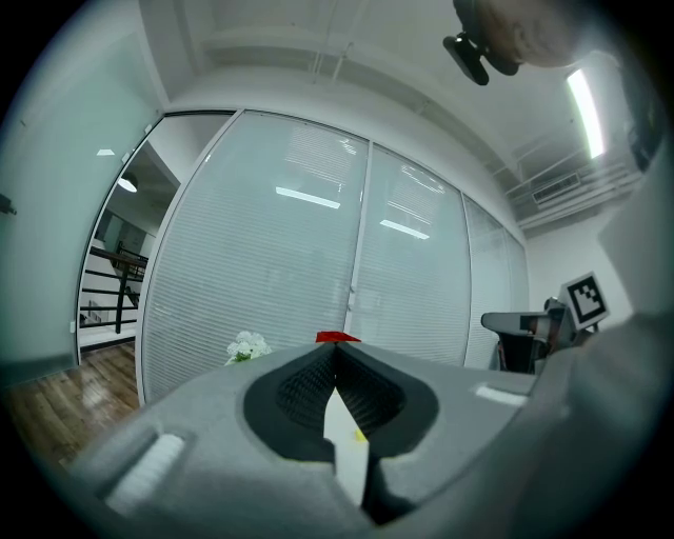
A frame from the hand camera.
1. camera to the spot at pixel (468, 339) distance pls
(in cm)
Close to 103.1 centimetres.
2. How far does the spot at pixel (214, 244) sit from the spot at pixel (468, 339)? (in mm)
Around 1885 millimetres, point to point.
